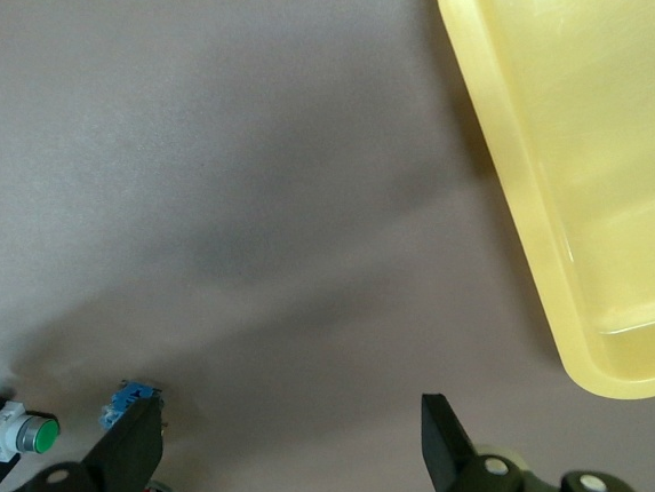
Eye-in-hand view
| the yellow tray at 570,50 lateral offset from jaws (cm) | right by 12.4 |
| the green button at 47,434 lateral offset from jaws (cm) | left by 21.4 |
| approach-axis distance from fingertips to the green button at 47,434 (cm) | 18.9 |
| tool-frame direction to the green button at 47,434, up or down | down |
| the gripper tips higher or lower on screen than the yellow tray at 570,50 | lower |
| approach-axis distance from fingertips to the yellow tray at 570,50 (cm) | 5.0 |
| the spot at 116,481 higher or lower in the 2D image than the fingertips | lower |
